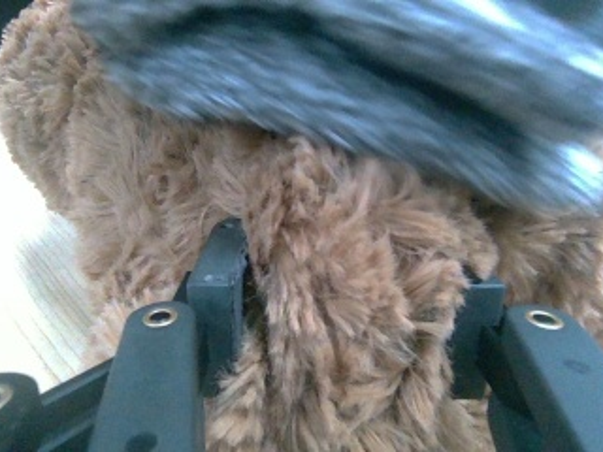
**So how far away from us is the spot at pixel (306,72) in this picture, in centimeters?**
Approximately 7.9cm.

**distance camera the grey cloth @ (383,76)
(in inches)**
Approximately 2.9in.

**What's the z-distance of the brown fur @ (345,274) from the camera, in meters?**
Approximately 0.074m.

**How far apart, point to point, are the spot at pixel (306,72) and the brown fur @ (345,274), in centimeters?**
Approximately 3.9cm.

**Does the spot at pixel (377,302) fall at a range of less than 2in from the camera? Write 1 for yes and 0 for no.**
0

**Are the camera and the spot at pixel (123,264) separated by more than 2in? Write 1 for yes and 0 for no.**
1

